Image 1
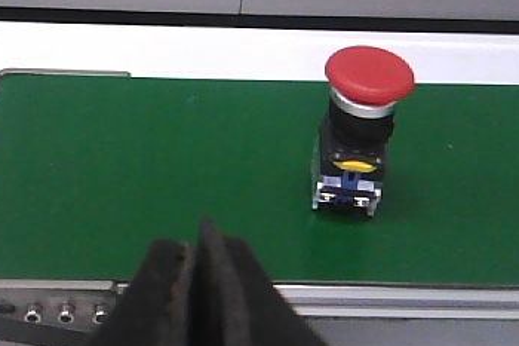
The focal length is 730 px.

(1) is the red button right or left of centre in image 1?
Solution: right
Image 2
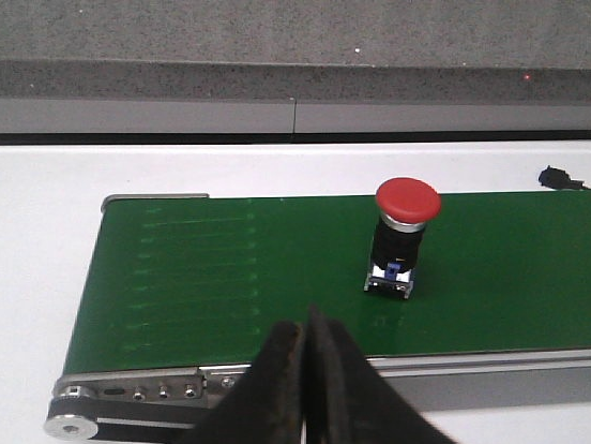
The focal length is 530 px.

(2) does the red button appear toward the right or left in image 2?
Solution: right
